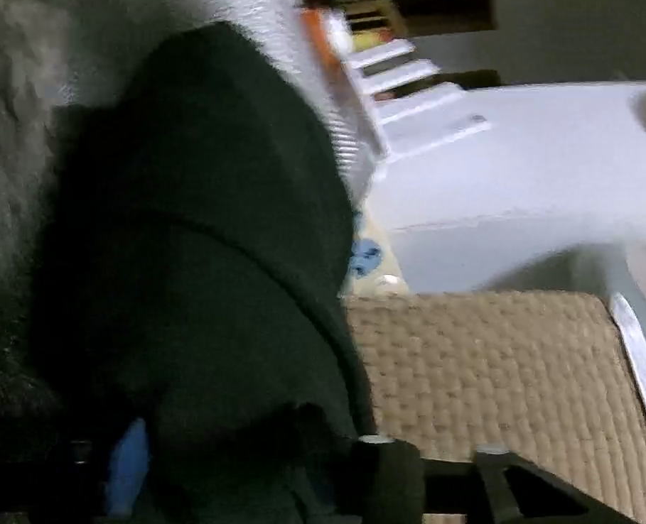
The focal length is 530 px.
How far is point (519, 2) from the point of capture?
9.572ft

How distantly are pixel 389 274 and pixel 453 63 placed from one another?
10.158 feet

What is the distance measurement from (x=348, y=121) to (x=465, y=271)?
0.24 metres

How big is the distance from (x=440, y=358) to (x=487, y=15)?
316.9 centimetres

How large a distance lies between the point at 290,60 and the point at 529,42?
11.013 feet

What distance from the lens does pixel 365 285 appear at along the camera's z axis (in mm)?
453

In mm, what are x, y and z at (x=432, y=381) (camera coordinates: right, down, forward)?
(75, 78, 347)

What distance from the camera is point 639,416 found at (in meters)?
0.31

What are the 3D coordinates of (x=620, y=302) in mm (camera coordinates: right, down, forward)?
(245, 29, 389)

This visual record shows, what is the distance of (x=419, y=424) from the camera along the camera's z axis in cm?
32.7

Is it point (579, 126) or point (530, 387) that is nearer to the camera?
point (530, 387)

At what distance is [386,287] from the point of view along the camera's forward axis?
0.46m

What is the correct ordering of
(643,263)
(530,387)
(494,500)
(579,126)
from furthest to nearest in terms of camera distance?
(579,126), (643,263), (530,387), (494,500)

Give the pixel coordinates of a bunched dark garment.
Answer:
(206, 232)

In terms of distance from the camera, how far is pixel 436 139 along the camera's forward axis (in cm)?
51.4

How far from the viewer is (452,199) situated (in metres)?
0.50

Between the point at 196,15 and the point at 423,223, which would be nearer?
the point at 196,15

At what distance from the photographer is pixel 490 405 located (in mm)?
332
